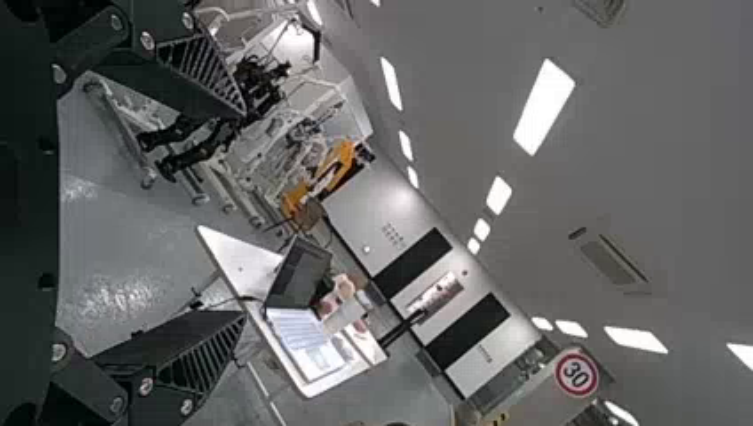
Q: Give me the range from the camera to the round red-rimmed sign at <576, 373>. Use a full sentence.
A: In camera coordinates, the round red-rimmed sign at <576, 373> has a depth of 165.2 in.
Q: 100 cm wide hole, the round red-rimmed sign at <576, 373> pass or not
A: yes
